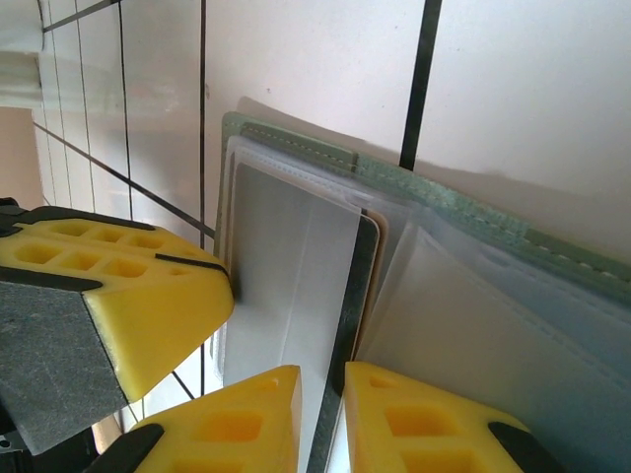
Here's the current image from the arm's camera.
The up/down offset of the green cover at pixel (598, 273) from the tool axis, in the end effector's frame, is 41 millimetres up.
The lateral shift required before the jaws line up with the green cover at pixel (598, 273) is 43 millimetres right.
From the look of it, the green cover at pixel (598, 273) is 61 millimetres from the camera.
